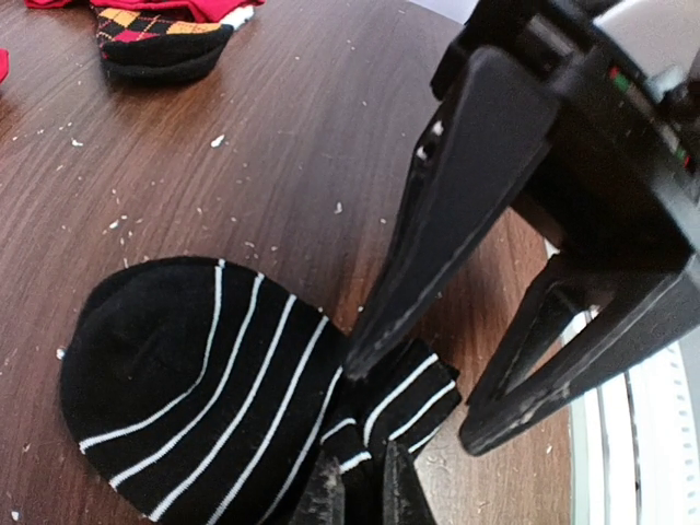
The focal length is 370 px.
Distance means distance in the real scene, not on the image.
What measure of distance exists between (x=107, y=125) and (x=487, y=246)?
0.193m

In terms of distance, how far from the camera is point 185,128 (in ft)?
0.490

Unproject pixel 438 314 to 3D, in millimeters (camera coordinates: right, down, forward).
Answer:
(31, 16, 143)

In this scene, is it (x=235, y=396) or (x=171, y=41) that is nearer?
(x=235, y=396)

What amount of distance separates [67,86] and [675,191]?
257 mm

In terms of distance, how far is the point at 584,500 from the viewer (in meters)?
0.119

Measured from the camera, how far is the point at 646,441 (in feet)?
0.477

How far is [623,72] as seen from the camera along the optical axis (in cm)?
5.9

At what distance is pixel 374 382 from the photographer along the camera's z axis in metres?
0.099

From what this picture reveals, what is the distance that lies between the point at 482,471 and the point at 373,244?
99 mm

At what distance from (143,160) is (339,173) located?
0.290ft

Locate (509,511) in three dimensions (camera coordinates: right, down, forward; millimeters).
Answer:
(55, 88, 109)

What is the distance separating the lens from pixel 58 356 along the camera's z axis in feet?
0.287

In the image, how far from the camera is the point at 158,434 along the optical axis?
0.084 meters

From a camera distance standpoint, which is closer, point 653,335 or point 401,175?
point 653,335

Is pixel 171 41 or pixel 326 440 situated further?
pixel 171 41

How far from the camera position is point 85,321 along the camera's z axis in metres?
0.089
